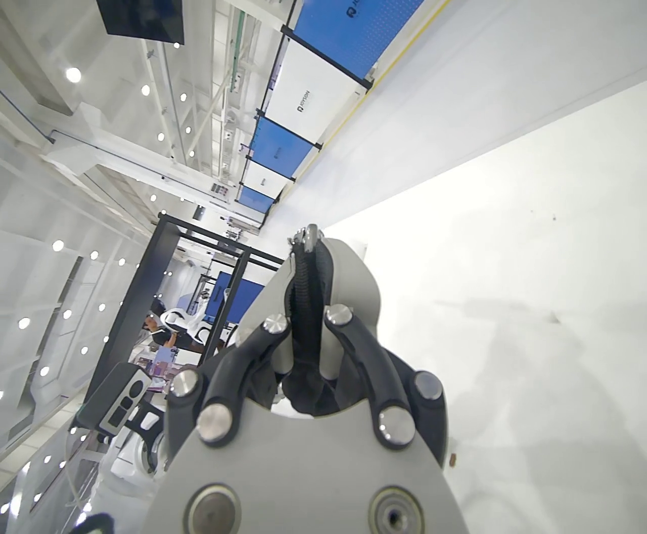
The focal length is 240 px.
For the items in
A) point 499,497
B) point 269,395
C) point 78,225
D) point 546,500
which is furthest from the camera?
point 78,225

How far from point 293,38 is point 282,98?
771 mm

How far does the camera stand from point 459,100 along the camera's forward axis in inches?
52.03

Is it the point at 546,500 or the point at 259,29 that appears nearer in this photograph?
the point at 546,500

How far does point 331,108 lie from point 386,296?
3528 millimetres

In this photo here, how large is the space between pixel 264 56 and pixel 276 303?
5.466 metres

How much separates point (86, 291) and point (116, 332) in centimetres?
584.7

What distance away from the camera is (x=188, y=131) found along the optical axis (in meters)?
5.576

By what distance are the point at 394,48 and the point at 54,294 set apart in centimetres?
664.2

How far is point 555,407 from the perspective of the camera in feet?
0.457

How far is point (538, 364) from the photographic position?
15.7cm

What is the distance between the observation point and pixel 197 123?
18.520 feet

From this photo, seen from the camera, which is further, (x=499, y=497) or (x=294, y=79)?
(x=294, y=79)

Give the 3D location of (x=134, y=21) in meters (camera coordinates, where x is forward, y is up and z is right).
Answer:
(2.447, 2.652, -1.909)

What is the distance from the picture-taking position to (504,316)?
19.0 centimetres

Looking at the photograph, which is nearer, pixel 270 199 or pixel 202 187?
pixel 202 187

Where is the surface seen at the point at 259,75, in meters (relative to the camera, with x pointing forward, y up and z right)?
(4.434, 3.488, -0.916)

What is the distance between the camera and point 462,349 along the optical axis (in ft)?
0.695

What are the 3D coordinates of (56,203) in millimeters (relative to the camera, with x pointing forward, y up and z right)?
(3769, 939, -4067)

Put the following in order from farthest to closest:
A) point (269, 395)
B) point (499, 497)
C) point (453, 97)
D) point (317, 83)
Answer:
point (317, 83) → point (453, 97) → point (499, 497) → point (269, 395)

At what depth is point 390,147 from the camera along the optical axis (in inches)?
74.91

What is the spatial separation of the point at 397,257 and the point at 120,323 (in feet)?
3.372

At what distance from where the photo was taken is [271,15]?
2841 mm
